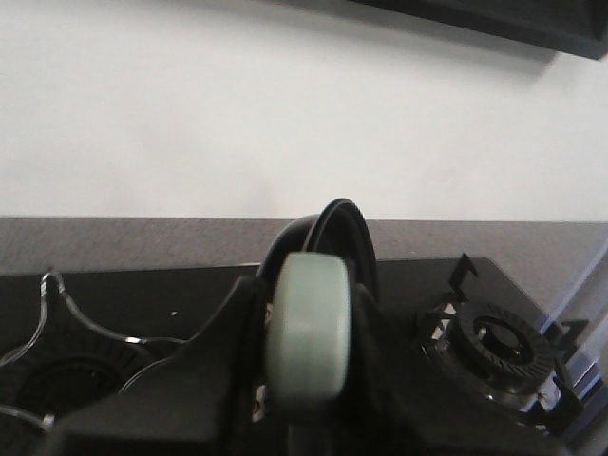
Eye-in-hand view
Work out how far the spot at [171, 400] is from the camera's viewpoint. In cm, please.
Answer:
6.4 centimetres
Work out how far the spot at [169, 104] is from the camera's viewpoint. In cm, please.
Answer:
51.5 centimetres
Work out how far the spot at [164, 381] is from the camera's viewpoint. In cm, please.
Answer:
7.0 centimetres
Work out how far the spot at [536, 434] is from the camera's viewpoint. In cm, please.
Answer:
6.4 centimetres
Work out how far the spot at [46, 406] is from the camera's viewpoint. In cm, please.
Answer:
33.5 centimetres
